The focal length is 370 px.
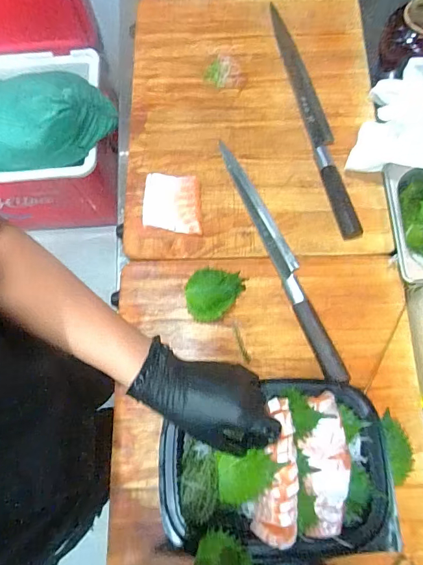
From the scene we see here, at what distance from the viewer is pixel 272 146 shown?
56.6 cm

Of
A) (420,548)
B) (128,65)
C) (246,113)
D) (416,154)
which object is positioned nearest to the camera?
(420,548)

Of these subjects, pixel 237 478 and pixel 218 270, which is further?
pixel 218 270

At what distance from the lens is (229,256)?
0.515 meters

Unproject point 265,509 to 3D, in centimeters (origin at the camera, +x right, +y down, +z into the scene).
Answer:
(5.8, 24.2, 40.1)

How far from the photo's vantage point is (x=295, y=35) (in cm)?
62.4

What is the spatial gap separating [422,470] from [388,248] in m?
0.274

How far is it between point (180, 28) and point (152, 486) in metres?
0.696

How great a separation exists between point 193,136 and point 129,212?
0.156 meters

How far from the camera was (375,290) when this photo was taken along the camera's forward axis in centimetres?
49.4

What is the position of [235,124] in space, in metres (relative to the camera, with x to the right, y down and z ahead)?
(0.038, -0.244, 0.579)

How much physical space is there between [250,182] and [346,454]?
373mm

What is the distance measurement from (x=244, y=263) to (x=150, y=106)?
0.297 meters

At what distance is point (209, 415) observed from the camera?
0.373 m

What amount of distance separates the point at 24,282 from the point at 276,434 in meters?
0.278

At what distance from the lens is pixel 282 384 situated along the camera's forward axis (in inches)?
17.45

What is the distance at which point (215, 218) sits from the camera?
20.99 inches

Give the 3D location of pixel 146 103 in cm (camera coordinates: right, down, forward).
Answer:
(-10.3, -28.3, 59.3)

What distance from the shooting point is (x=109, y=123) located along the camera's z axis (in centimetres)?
108.3

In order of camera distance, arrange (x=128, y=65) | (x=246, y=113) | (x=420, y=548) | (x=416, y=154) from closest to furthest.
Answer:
(x=420, y=548) < (x=416, y=154) < (x=246, y=113) < (x=128, y=65)

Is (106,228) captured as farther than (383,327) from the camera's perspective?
Yes

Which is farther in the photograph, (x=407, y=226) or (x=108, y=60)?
(x=108, y=60)

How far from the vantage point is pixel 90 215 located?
4.445 feet
